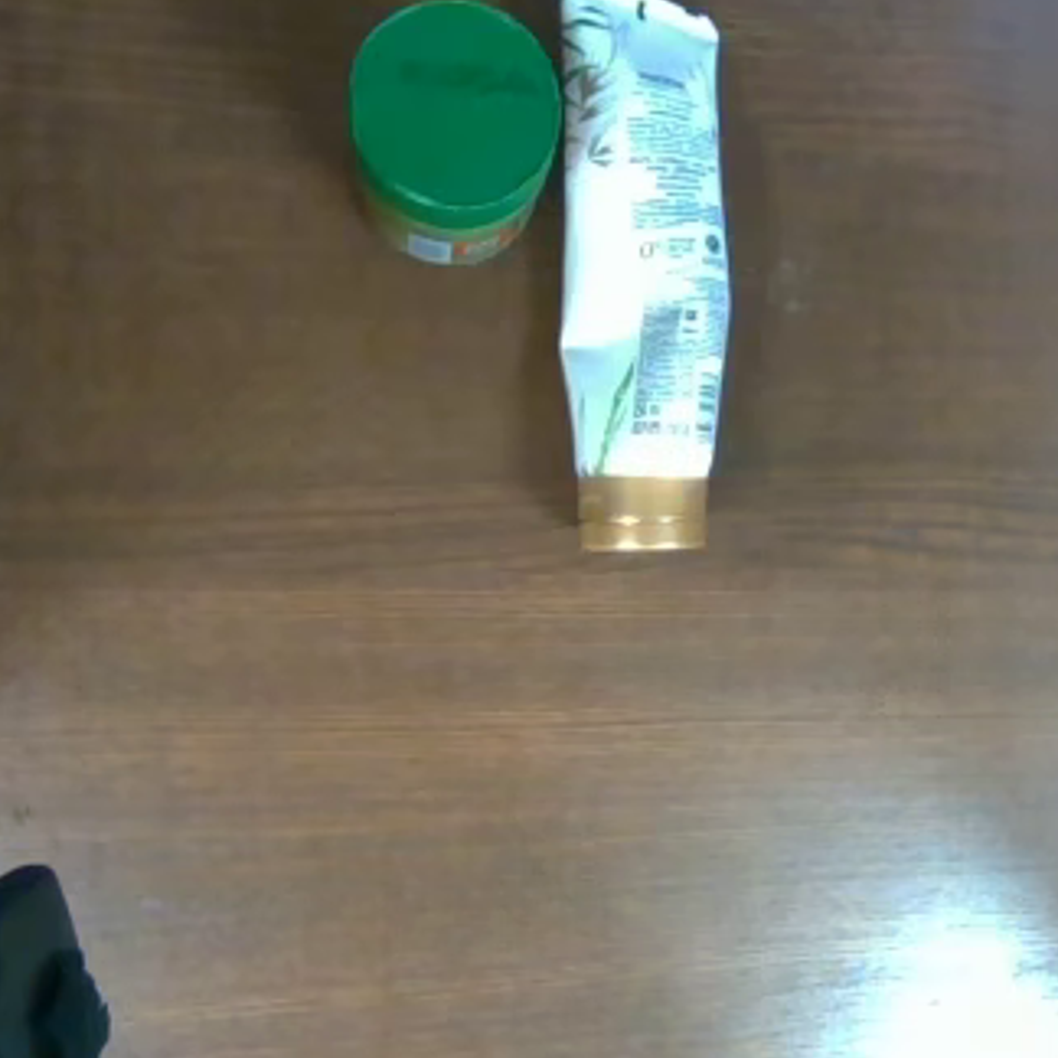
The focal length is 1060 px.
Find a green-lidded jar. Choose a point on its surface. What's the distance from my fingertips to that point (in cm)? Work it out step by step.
Where the fingertips would meet: at (596, 919), depth ≈ 9.5 cm
Green-lidded jar: at (455, 125), depth ≈ 32.9 cm
Forward = object depth − fingertip depth = 32.9 − 9.5 = 23.4 cm
Right of the fingertips ≈ -4.6 cm
Down from the fingertips ≈ -16.4 cm
Distance = √(forward² + right² + down²) = √(23.4² + (-4.6)² + (-16.4)²) = 28.9 cm
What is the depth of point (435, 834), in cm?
41.9
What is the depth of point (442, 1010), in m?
0.42
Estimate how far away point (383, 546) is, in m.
0.41
